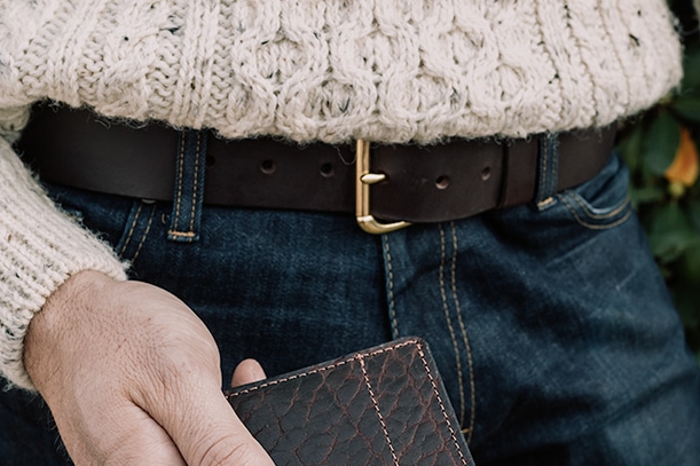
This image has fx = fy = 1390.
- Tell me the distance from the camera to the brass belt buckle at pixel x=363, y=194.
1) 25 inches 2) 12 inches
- 1
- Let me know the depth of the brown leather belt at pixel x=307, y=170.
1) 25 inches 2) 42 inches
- 1
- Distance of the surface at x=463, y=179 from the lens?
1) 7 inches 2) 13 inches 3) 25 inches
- 3
